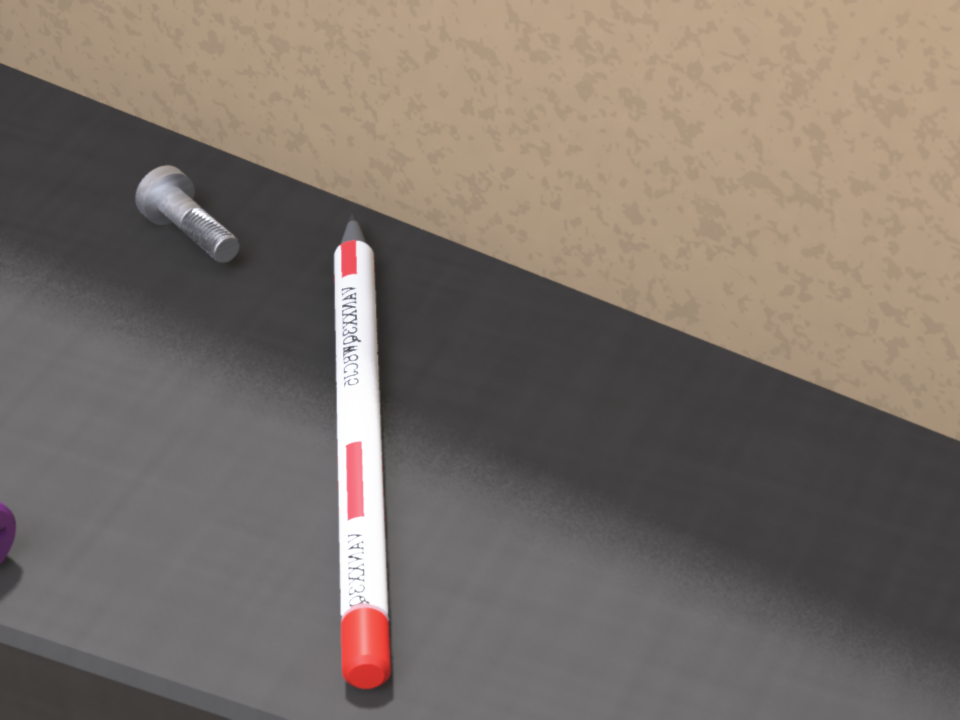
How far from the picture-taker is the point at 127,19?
0.504 m

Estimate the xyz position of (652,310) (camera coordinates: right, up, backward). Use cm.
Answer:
(3.2, 0.9, -46.2)

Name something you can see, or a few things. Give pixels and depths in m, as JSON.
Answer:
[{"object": "bolt", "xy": [179, 208], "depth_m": 0.479}]

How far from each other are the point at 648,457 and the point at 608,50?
0.072 m

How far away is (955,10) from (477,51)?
0.325 feet

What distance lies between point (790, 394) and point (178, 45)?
14.6 cm

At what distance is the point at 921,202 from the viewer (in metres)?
0.412

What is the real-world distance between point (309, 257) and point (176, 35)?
0.185ft

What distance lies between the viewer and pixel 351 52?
47.1cm

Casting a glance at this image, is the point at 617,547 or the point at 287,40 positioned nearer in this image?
the point at 617,547

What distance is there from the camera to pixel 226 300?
46.9cm

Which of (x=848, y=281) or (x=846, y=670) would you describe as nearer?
(x=846, y=670)

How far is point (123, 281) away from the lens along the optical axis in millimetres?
474

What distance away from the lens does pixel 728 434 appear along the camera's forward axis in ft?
1.435

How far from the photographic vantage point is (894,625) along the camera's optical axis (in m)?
0.400

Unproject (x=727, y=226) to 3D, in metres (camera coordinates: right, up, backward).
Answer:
(0.044, 0.024, -0.440)

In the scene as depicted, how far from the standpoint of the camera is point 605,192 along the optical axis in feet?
1.484

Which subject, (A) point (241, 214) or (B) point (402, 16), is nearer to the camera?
(B) point (402, 16)
